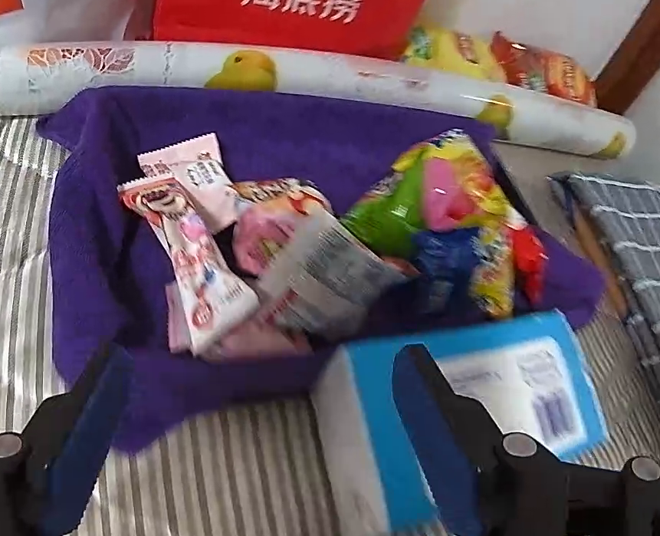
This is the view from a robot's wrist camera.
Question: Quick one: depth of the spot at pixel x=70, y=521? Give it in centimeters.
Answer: 6.6 cm.

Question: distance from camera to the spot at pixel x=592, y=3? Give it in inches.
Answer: 20.4 in.

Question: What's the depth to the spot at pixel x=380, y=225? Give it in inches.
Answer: 11.4 in.

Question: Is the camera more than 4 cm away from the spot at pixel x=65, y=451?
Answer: Yes.

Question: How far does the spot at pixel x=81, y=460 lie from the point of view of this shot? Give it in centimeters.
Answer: 7.4 cm.

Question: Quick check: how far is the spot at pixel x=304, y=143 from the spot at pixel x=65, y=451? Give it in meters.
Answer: 0.312 m.

